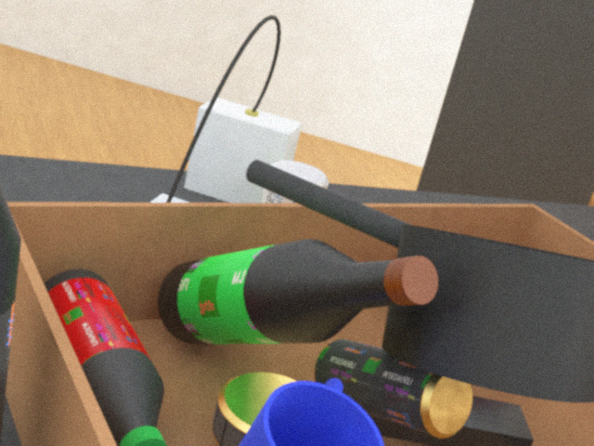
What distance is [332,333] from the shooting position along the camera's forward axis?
59.4 centimetres

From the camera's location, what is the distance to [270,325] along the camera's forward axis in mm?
598

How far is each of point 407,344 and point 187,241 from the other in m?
0.26

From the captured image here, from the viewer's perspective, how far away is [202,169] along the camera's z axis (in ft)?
3.51

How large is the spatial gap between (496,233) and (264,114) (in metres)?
0.33

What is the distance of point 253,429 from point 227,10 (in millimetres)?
3356

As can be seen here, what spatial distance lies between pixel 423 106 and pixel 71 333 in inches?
122.39

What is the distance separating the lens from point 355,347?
0.68m

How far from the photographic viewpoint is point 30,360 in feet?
1.86

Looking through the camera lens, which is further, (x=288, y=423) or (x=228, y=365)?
(x=228, y=365)

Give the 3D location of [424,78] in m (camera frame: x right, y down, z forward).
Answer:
(0.546, -0.618, 3.549)

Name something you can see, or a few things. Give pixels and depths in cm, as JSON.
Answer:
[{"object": "bottle", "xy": [109, 356], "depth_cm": 59.3}]

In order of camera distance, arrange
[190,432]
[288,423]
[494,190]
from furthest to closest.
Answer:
[494,190] > [190,432] > [288,423]

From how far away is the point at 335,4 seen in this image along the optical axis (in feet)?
11.59

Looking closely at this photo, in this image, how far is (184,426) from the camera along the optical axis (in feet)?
2.12

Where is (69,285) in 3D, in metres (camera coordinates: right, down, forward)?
(-0.184, 0.051, 0.670)

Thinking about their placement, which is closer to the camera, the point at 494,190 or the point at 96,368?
the point at 96,368

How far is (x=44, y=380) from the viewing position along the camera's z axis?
1.752 ft
